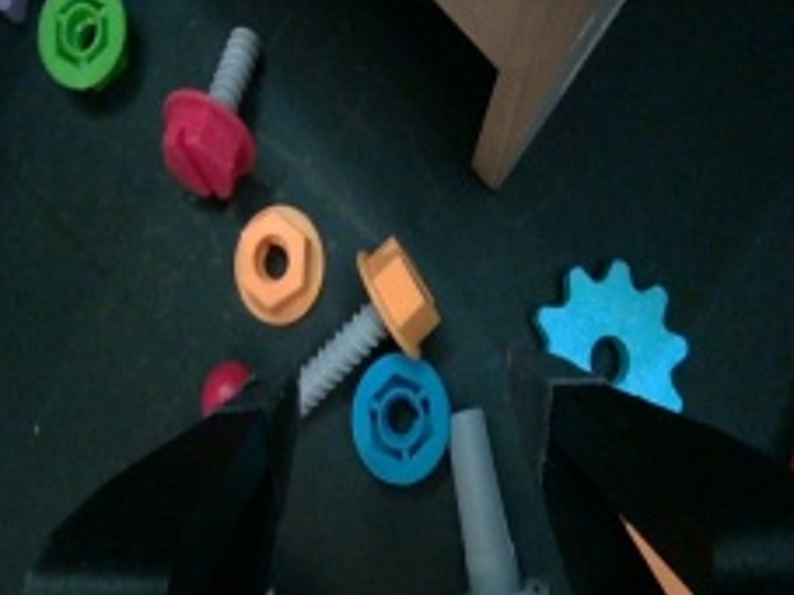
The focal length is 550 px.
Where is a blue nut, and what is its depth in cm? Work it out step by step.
Position in the image: (400, 414)
Opposite edges: (351, 418), (449, 418)
Span in the image = 449 − 351 = 98 px
Physical span ≈ 2.9 cm
Depth = focal length × physical span ÷ span in the image = 550 × 2.9 ÷ 98 = 16.3 cm
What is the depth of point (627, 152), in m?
0.177
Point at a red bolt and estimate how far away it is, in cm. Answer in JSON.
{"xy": [197, 124], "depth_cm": 15.3}
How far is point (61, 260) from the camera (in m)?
0.177
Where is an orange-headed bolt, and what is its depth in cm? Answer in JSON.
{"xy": [400, 292], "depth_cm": 14.9}
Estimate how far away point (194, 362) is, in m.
0.174
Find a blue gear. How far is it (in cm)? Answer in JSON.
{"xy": [624, 334], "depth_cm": 17.1}
